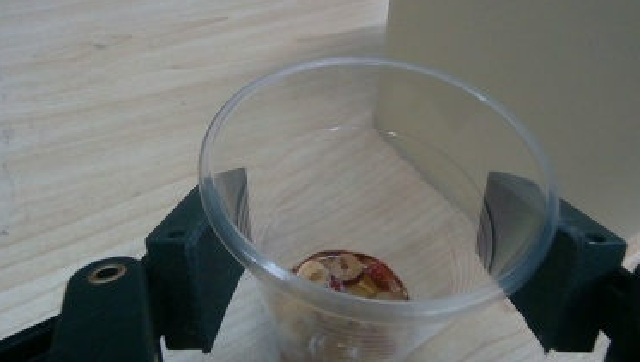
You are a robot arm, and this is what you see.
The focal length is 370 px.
Q1. Camera-to-cream tub @ [549, 81] range?
A1. Roughly 0.138 meters.

Q2. In terms of distance from the camera, does pixel [621, 167] exceed pixel [57, 60]? Reply YES or NO.
A2. NO.

Q3. Please tell me whether pixel [194, 328] or pixel [24, 311] is farther from the camera.
A3. Pixel [24, 311].

Q4. Pixel [620, 290] is how far from the camera?
A4. Roughly 0.068 meters.

Q5. please estimate depth for pixel [579, 218]
A5. Roughly 0.075 meters.

